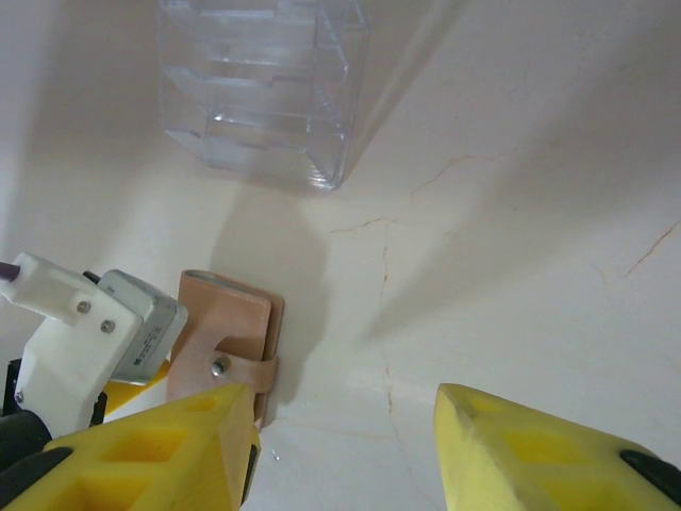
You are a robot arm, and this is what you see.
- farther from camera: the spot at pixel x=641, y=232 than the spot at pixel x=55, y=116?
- nope
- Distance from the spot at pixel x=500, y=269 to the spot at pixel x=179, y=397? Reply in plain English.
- That's roughly 23.5 cm.
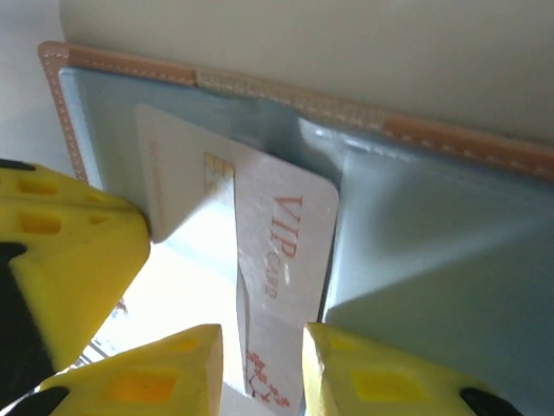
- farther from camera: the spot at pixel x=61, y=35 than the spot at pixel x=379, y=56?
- yep
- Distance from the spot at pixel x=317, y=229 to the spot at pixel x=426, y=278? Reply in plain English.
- That's roughly 2.2 cm.
